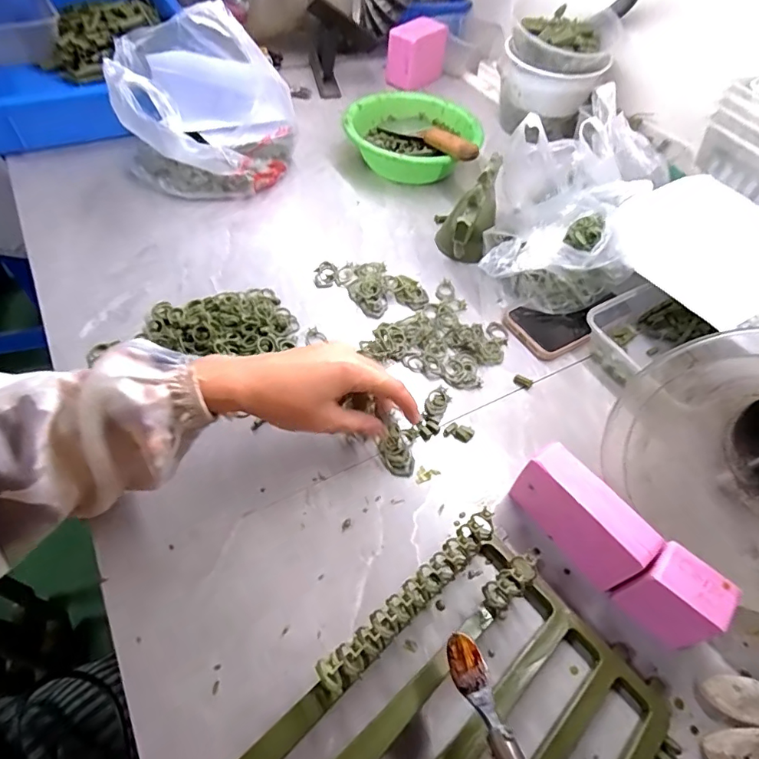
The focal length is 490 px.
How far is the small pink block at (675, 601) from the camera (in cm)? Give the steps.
Opposite edges: (647, 569), (725, 631)
True size: about 7.5 cm
Apparent size = sqrt((725 - 647)^2 + (631 - 569)^2) = 100 px
Depth = focal length * true size / apparent size = 490 * 7.5 / 100 = 36.8 cm
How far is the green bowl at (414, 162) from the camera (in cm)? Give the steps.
Opposite edges: (344, 132), (484, 132)
True size: about 21.4 cm
Apparent size = 484 - 344 = 140 px
Depth = focal length * true size / apparent size = 490 * 21.4 / 140 = 74.9 cm
